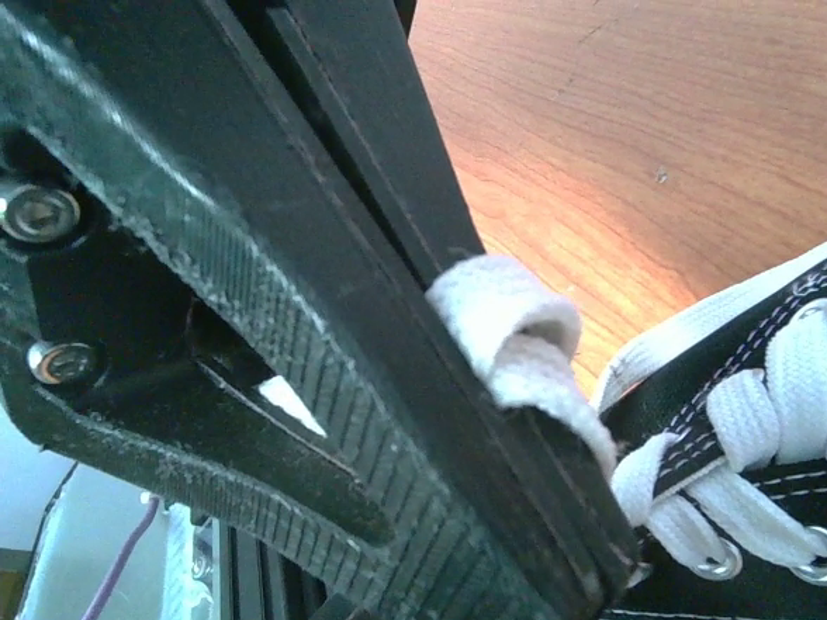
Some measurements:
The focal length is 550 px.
The approach depth from the fingertips to the shoe located at (x=751, y=411) is about 7 mm.
The lateral move that lines the hand up with the shoe located at (x=751, y=411) is 49 mm right.
